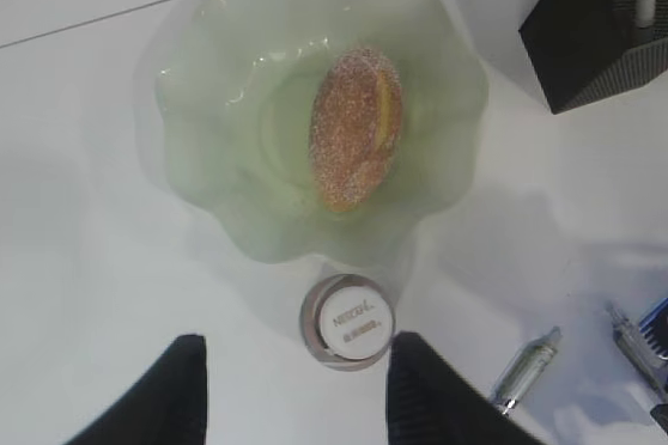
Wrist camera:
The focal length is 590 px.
Query: With depth held fixed, what translation aligns the gripper with the pen holder at (603, 32)? Round it. Reply in plain English.
Result: To line the gripper up with the pen holder at (603, 32), it should move 18 centimeters to the right and 5 centimeters up.
Query: What's the approach-axis offset to the pen holder at (603, 32) from the fingertips? Round it. Reply in plain English.
Result: The forward distance from the fingertips along the approach axis to the pen holder at (603, 32) is 26 centimeters.
